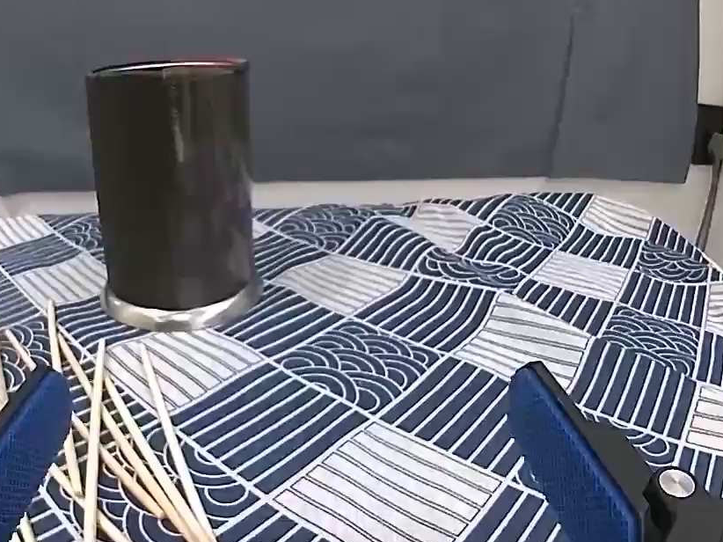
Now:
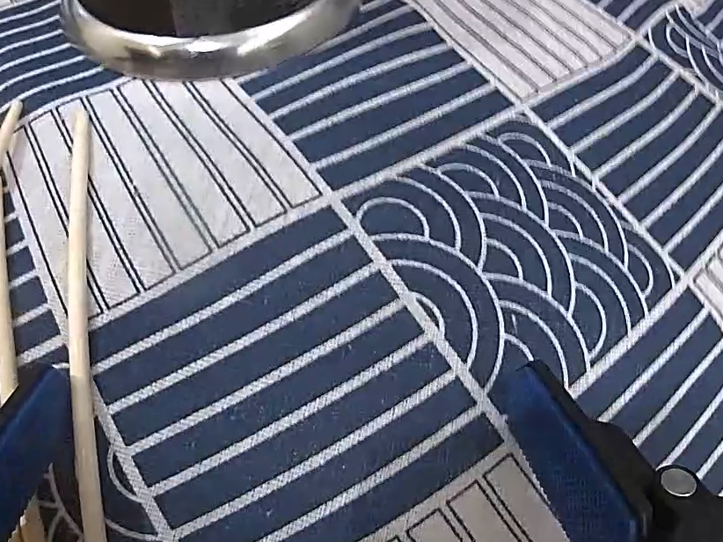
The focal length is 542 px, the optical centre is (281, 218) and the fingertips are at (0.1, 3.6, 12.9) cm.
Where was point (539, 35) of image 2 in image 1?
[355, 287]
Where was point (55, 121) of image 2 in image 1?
[124, 348]
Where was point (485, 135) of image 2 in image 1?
[333, 329]
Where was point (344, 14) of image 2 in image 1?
[253, 299]
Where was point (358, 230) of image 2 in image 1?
[282, 368]
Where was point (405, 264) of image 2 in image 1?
[306, 375]
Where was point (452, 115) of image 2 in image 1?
[316, 325]
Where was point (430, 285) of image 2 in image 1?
[319, 379]
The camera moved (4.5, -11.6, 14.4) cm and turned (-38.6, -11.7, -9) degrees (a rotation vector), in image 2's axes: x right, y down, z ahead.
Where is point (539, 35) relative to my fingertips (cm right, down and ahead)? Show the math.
Same point in image 1: (355, 287)
Lens distortion: too large to triangulate
Depth by eye ≈ 17.4 cm
Right of the camera ≈ 9.4 cm
Down from the camera ≈ -6.7 cm
From the fingertips = (right, down, depth) − fingertips = (9.4, -6.7, 17.4) − (0.1, 3.6, 12.9) = (9.3, -10.3, 4.5) cm
Between the fingers? no
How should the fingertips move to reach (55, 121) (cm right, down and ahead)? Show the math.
Same point in image 1: (124, 348)
Lens distortion: large, but it mostly cancels out here
With the camera's turn undone = (124, 348) rotated by (38.6, 11.7, 9) degrees = (246, -53)
Shift in x = 246 − 55 = 191 px
Pixels from centre = 246 − 281 = -35 px
Depth = (focal length × move right − pixels from centre × move ahead) / shift = (542 × 4.5 − (-35) × 14.4) / 191 = (2439 − (-504)) / 191 = 2943 / 191 = 15.4 cm
Right of the camera ≈ -6.9 cm
Down from the camera ≈ -3.0 cm
From the fingertips = (right, down, depth) − fingertips = (-6.9, -3.0, 15.4) − (0.1, 3.6, 12.9) = (-7.0, -6.6, 2.5) cm
Between the fingers? no
